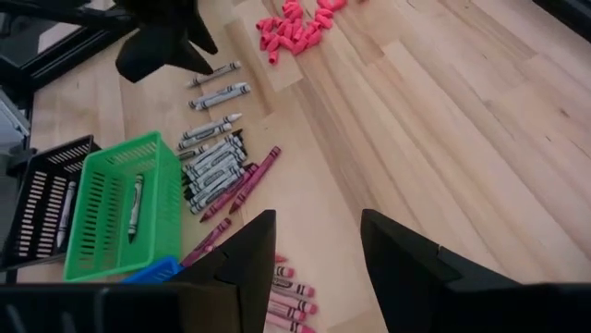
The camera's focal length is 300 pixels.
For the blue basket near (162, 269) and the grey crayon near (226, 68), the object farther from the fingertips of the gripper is the grey crayon.
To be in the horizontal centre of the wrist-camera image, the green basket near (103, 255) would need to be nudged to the right.
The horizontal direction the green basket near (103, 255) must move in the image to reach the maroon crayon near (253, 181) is right.
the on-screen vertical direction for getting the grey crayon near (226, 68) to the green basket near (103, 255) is down
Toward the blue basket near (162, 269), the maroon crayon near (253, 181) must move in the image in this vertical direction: down.
